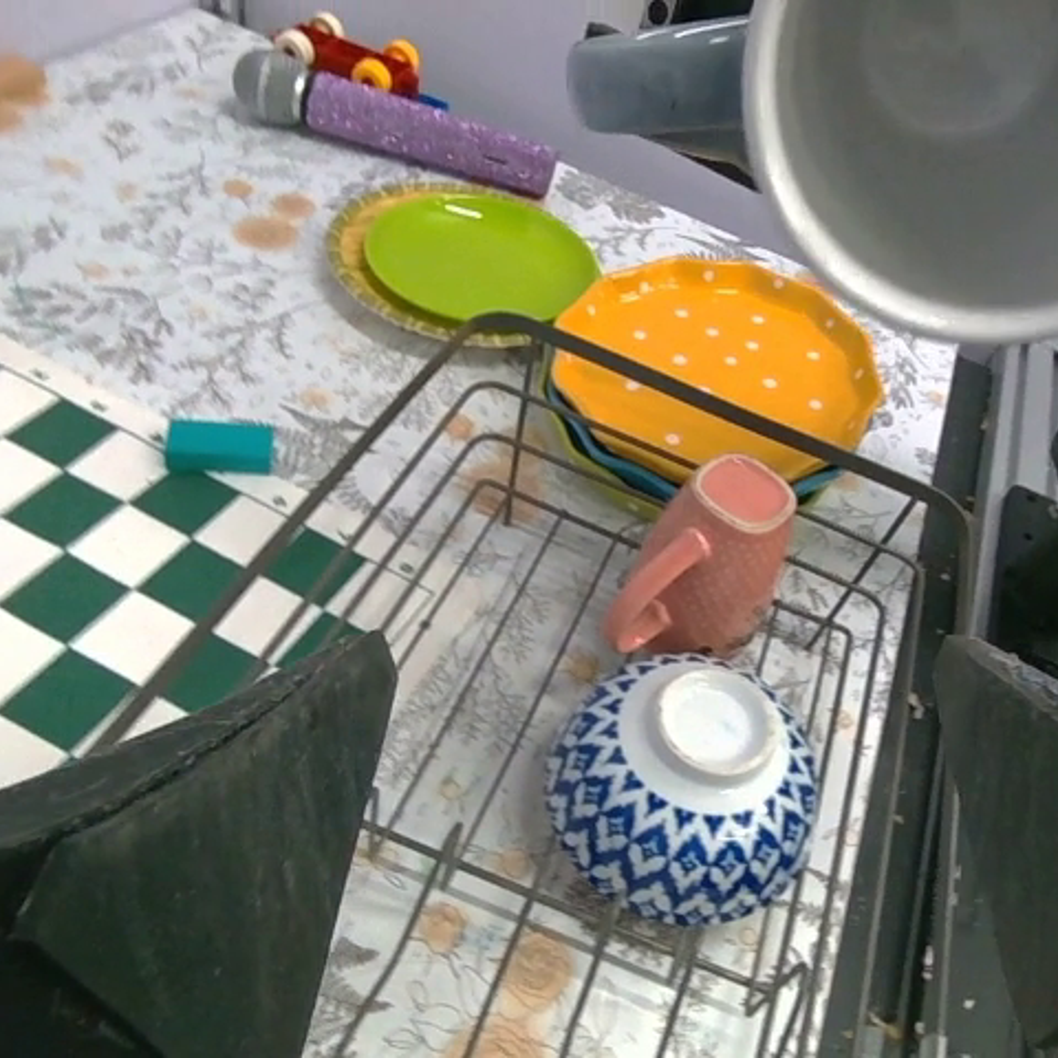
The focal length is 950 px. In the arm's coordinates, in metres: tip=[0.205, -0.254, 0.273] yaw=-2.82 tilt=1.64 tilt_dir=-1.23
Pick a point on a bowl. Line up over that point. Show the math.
Bowl: pixel (684, 785)
Going straight down, the gripper lands: below the image
Error right in the image: about 0.055 m
Error up in the image: about 0.089 m
Image right, in the arm's axes = (cos(yaw), sin(yaw)) = (cos(-2.82), sin(-2.82)) = (-0.949, -0.316)
Image up, in the arm's axes = (-sin(yaw), cos(yaw)) = (0.316, -0.949)
Move = error right * image right + error up * image up = 0.055 * (-0.949, -0.316) + 0.089 * (0.316, -0.949) = (-0.024, -0.102) m
Goal = tip + move = (0.205, -0.254) + (-0.024, -0.102) = (0.181, -0.356) m
Length of the move = sqrt((-0.024)^2 + (-0.102)^2) = 0.105 m
Lined up to begin with (within 0.02 m)? 0.105 >= 0.02, so no
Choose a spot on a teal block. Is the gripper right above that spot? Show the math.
Teal block: pixel (217, 441)
Going straight down, the gripper lands: below the image
Error right in the image: about -0.173 m
Error up in the image: about 0.276 m
Image right, in the arm's axes = (cos(yaw), sin(yaw)) = (cos(-2.82), sin(-2.82)) = (-0.949, -0.316)
Image up, in the arm's axes = (-sin(yaw), cos(yaw)) = (0.316, -0.949)
Move = error right * image right + error up * image up = -0.173 * (-0.949, -0.316) + 0.276 * (0.316, -0.949) = (0.251, -0.207) m
Goal = tip + move = (0.205, -0.254) + (0.251, -0.207) = (0.456, -0.461) m
Length of the move = sqrt(0.251^2 + (-0.207)^2) = 0.325 m
Lined up (within 0.02 m)? 0.325 >= 0.02, so no
